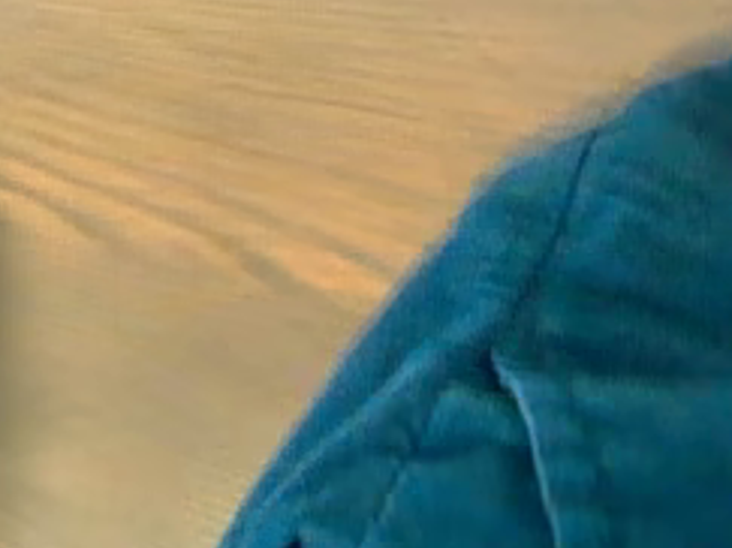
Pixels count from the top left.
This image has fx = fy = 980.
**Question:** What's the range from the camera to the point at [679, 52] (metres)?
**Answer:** 0.373 metres

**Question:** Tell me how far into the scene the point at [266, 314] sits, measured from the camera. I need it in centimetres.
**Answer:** 40.1 centimetres

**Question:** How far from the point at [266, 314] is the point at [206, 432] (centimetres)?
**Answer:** 5.4 centimetres

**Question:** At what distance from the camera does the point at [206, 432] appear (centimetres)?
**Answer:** 39.2 centimetres

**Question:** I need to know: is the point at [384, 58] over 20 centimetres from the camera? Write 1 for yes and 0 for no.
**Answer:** 1

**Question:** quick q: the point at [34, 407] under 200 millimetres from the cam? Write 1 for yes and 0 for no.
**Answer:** 0

